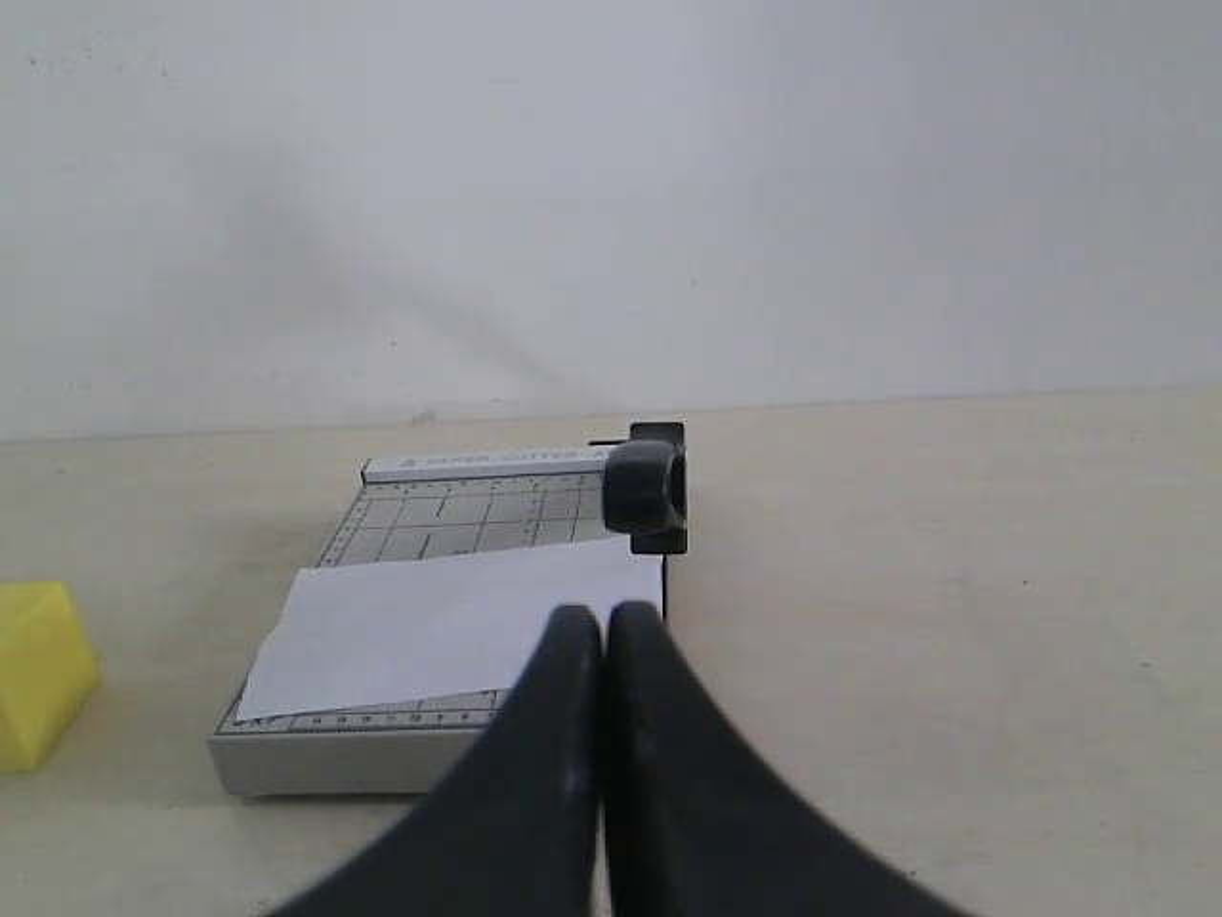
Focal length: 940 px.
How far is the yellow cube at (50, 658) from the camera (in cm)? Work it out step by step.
True span ~ 7.6 cm
Edges: (50, 583), (50, 749)
Span in pixels = 749 - 583 = 166 px
Depth = focal length * true span / span in pixels = 940 * 7.6 / 166 = 43.0 cm
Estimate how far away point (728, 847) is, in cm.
6.7
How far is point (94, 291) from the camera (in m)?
0.695
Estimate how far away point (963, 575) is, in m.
0.487
